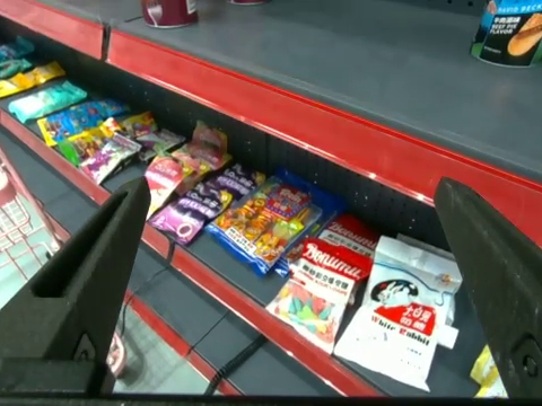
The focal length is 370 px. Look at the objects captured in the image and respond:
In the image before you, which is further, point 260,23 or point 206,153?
point 206,153

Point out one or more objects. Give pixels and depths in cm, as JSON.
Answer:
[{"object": "snack bags", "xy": [268, 220], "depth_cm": 74.0}]

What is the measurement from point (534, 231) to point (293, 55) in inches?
10.65

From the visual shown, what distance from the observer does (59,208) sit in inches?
54.54

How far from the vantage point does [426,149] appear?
0.879 ft

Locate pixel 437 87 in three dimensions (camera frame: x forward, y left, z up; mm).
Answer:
(336, -149, 103)

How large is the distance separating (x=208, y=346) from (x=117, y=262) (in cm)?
100.7

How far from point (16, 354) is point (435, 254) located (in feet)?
2.159

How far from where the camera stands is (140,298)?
3.704 feet

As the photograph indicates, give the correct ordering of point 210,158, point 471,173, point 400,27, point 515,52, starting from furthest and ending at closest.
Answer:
1. point 210,158
2. point 400,27
3. point 515,52
4. point 471,173

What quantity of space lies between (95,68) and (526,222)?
4.155ft

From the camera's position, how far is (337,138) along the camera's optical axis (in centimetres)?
30.7

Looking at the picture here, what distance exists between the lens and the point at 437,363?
571 mm

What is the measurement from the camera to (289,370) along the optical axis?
970mm

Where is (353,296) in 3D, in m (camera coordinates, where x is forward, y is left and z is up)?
(0.629, -0.140, -0.158)

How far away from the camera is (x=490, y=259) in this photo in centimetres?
9.7

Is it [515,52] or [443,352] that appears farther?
[443,352]

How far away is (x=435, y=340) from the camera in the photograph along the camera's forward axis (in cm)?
56.6
